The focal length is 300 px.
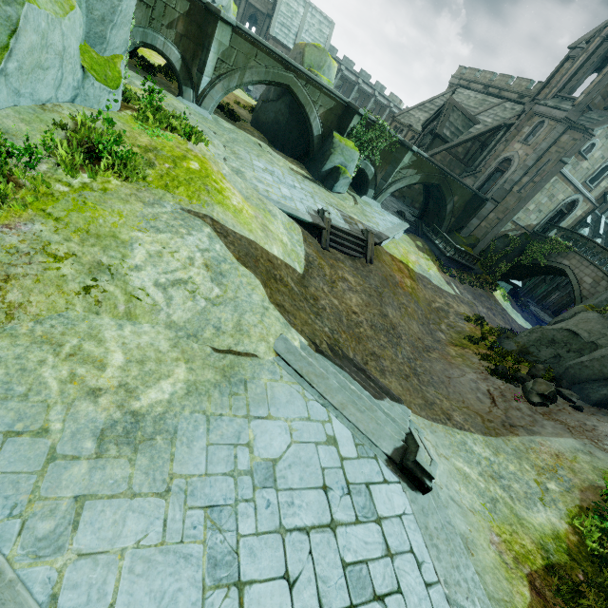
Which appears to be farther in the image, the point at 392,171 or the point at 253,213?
the point at 392,171

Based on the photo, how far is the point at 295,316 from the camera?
28.5 ft

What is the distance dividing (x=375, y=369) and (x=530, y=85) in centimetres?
3945

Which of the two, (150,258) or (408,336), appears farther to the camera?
(408,336)

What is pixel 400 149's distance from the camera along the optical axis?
22.8m

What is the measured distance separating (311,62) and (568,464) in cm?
2552

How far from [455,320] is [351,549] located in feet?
56.0

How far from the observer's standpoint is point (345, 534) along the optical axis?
4.70 m

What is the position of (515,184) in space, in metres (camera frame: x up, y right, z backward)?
(10.51, 18.63, -26.80)

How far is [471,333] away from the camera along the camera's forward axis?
698 inches

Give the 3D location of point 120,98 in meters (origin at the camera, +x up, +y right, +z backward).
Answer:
(6.52, -5.83, -9.64)

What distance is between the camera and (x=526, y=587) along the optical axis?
6.09 metres

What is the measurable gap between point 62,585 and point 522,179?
34762mm

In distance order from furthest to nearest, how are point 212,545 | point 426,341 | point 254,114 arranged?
point 254,114
point 426,341
point 212,545

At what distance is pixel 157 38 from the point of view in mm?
16172

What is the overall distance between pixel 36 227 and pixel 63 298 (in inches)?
57.0

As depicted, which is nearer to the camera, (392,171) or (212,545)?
(212,545)

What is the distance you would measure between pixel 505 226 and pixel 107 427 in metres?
31.9

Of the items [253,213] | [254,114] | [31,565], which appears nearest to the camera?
[31,565]

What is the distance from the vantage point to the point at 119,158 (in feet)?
24.3

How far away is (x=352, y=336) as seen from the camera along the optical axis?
10.8 m

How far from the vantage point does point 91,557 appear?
3213 mm

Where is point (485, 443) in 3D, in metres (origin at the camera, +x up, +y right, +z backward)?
(-4.39, 5.74, -9.59)
